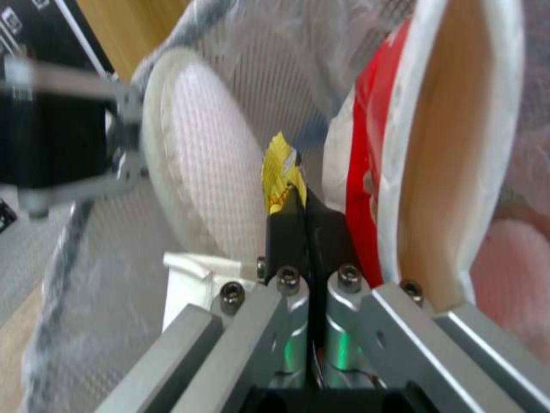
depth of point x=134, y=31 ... 48.4 cm
